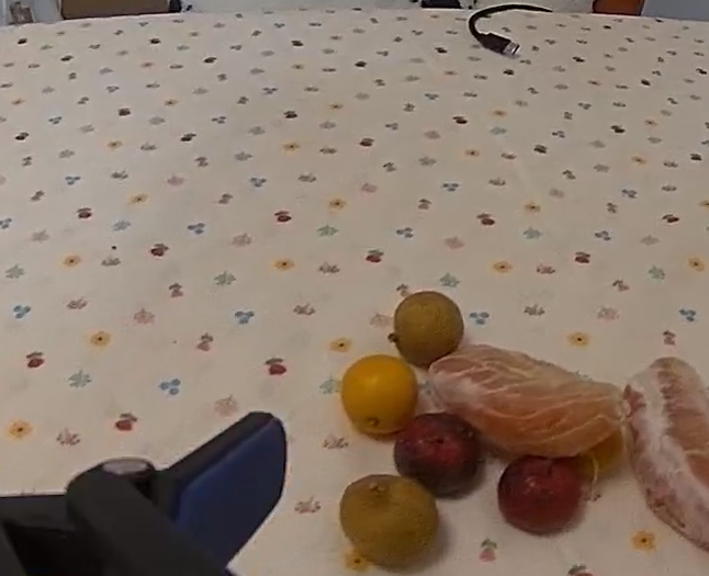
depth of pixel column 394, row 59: 472 millimetres
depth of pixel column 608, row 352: 296 millimetres
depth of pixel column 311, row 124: 412 millimetres
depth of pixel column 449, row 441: 241 millimetres
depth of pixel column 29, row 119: 402 millimetres
